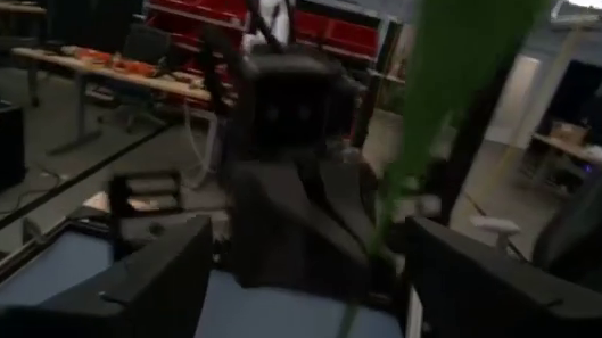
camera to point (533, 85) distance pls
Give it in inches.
approximately 199.5 inches
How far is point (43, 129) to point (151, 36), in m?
approximately 1.329 meters
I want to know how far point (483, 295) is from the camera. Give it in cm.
approximately 7.5 centimeters
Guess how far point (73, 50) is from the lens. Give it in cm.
approximately 292.2 centimeters
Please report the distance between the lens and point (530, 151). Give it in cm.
approximately 531.2 centimeters
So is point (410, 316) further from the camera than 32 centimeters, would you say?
yes
